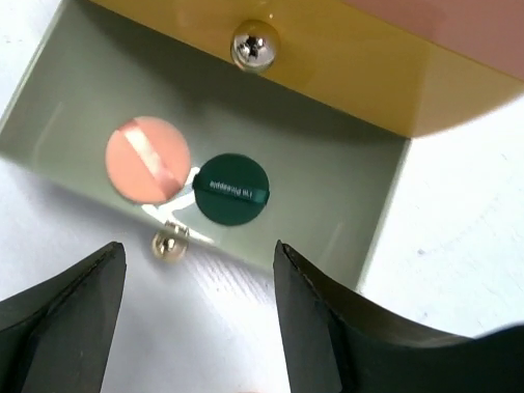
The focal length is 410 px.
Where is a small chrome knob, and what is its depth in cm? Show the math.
Position in the image: (255, 43)
Edges: (255, 21), (255, 72)
Size in pixels = 72 - 21 = 51 px
True size ≈ 2.2 cm
Distance = focal length × true size / size in pixels = 410 × 2.2 / 51 = 17.7 cm
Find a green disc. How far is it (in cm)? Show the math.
Position in the image: (230, 186)
Edges: (193, 189), (268, 189)
Size in pixels = 268 - 193 = 75 px
True size ≈ 5.2 cm
Distance = focal length × true size / size in pixels = 410 × 5.2 / 75 = 28.4 cm
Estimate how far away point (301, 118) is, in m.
0.292
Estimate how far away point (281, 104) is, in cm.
29.6
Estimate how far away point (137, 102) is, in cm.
28.6
